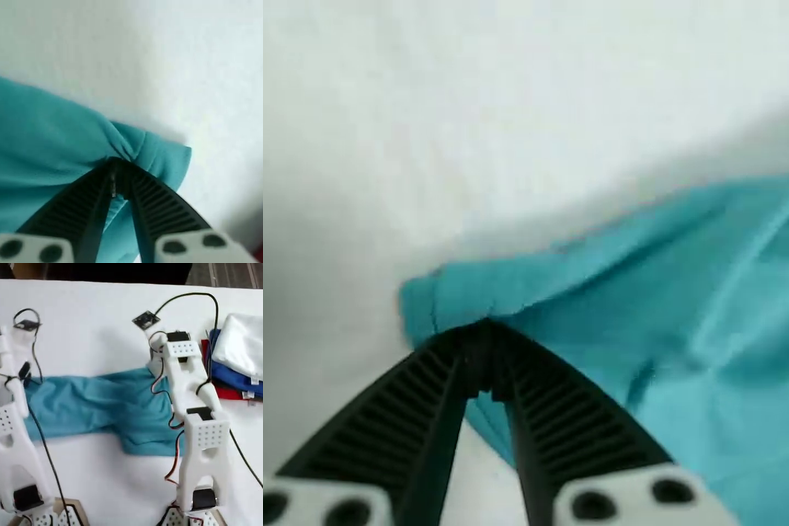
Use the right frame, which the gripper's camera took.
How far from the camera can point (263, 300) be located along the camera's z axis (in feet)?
0.359

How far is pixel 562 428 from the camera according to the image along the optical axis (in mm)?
92

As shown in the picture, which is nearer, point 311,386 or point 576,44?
point 576,44

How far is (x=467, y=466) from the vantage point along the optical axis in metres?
0.154

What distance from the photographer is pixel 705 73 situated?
9.6 centimetres

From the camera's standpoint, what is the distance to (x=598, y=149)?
0.101 m

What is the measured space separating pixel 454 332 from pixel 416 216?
1.27 inches

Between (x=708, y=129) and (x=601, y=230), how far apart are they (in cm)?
3.0

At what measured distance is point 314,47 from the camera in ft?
0.274

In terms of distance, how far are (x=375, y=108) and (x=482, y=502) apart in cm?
13.2

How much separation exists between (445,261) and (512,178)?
0.98 inches

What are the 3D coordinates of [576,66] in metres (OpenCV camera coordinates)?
(0.009, -0.036, 0.092)

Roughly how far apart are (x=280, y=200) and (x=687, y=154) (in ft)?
0.273

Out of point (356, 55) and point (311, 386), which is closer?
point (356, 55)

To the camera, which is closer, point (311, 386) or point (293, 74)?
point (293, 74)

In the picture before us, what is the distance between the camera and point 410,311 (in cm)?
11.9

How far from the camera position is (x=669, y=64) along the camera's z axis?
0.094 meters

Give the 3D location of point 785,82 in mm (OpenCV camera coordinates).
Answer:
(50, -35, 99)

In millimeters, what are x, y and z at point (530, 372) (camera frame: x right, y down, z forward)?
(1, 23, 107)

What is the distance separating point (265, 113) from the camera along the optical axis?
88 mm
